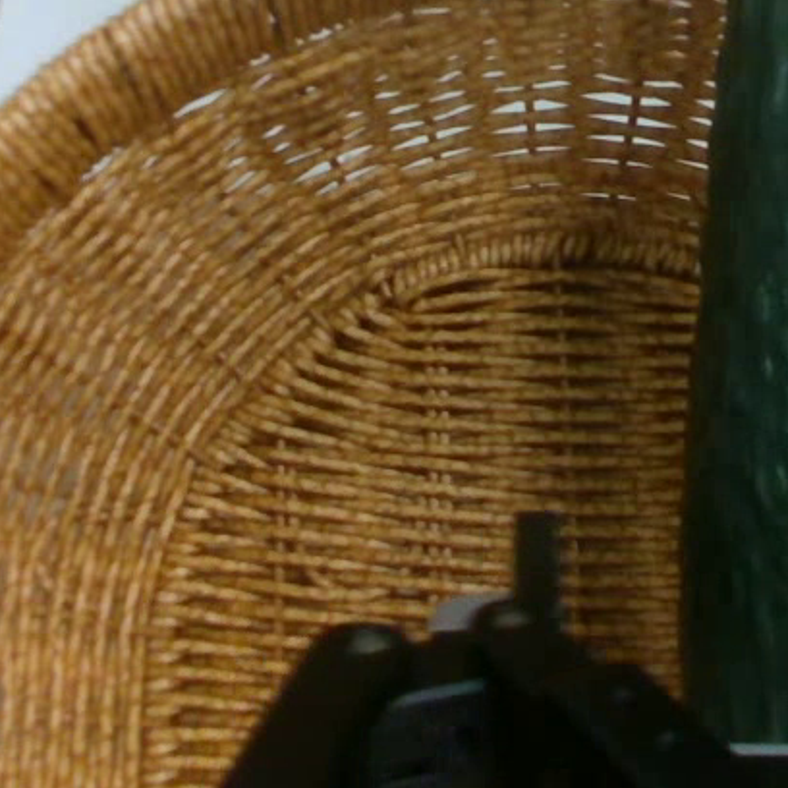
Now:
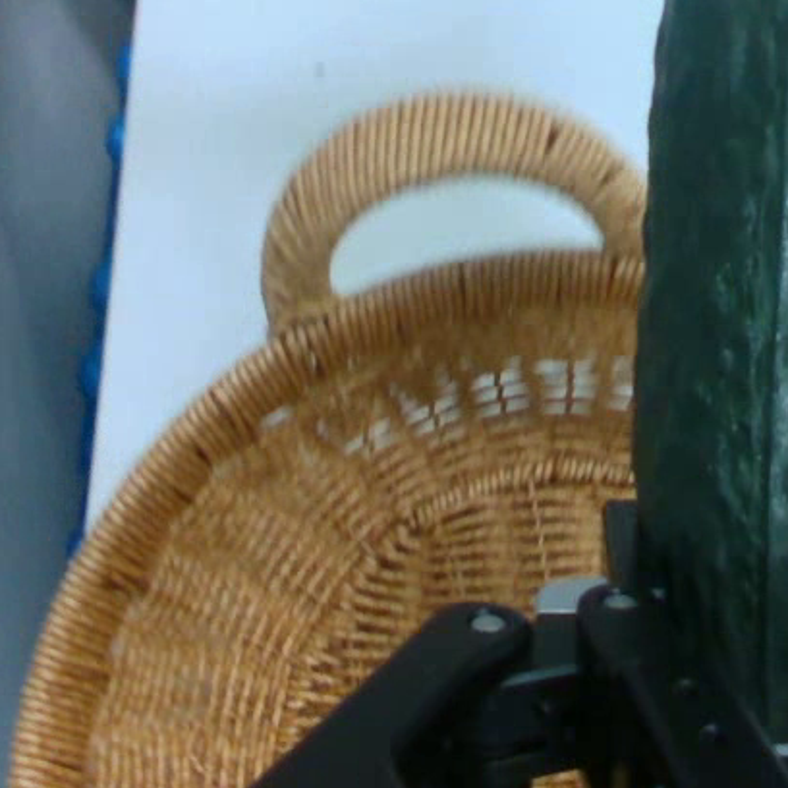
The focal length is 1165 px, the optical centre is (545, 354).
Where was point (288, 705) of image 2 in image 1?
[185, 514]
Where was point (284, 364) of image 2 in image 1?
[225, 8]
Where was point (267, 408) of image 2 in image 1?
[192, 78]
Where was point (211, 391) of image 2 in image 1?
[107, 29]
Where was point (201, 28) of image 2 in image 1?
out of view
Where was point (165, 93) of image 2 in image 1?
out of view
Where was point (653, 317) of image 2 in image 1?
moved
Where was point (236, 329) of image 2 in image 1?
hidden
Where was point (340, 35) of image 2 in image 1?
out of view
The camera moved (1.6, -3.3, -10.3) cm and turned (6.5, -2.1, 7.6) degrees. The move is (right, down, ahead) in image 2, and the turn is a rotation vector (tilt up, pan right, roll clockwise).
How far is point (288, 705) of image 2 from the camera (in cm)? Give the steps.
Same point in image 1: (185, 514)
Lens distortion: small
With the camera's turn undone = (185, 514) rotated by (-6.5, 2.1, -7.6) degrees = (256, 693)
Parallax in x = 256 - 288 = -32 px
Pixels from centre = 256 - 545 = -289 px
Depth = (focal length × move right - pixels from centre × move ahead) / parallax = (1165 × 1.6 - (-289) × (-10.3)) / (-32) = (1864 - 2976.7) / (-32) = -1112.7 / (-32) = 34.8 cm
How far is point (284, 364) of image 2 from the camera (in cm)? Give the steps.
Same point in image 1: (225, 8)
Lens distortion: small
With the camera's turn undone = (225, 8) rotated by (-6.5, 2.1, -7.6) degrees = (245, 191)
Parallax in y = 191 - 364 = -173 px
Pixels from centre = 191 - 354 = -163 px
Depth = (focal length × move down - pixels from centre × move ahead) / parallax = (1165 × (-3.3) - (-163) × (-10.3)) / (-173) = (-3844.5 - 1678.9) / (-173) = -5523.4 / (-173) = 31.9 cm
